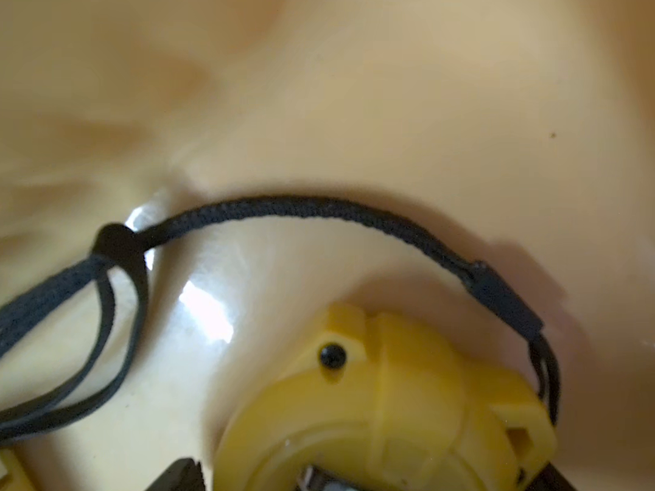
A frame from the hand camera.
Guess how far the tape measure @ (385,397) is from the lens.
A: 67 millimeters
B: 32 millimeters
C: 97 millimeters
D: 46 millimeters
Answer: A: 67 millimeters
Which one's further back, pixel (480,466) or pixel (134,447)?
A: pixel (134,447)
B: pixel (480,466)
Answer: A: pixel (134,447)
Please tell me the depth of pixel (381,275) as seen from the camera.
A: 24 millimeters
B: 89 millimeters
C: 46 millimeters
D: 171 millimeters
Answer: B: 89 millimeters
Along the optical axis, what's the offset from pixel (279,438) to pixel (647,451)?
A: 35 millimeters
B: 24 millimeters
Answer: B: 24 millimeters
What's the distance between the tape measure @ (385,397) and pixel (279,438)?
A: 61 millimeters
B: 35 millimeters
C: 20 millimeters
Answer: C: 20 millimeters
